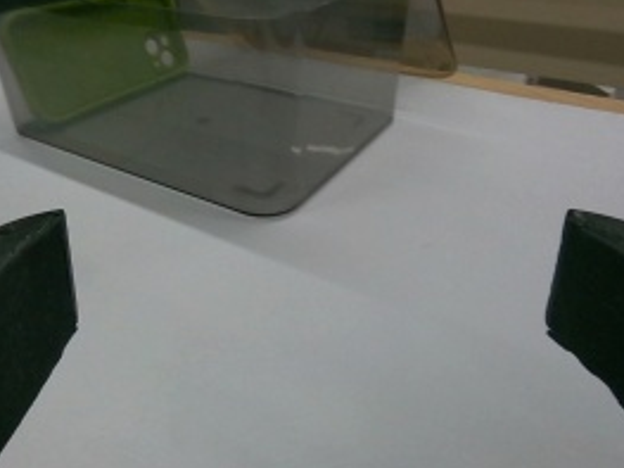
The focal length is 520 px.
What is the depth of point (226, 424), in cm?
16.0
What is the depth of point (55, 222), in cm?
8.6
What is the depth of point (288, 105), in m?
0.229
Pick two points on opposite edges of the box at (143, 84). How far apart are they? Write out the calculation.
Actual size ≈ 24.8 cm
Edges: (3, 84), (395, 84)
Apparent size = 395 - 3 = 392 px
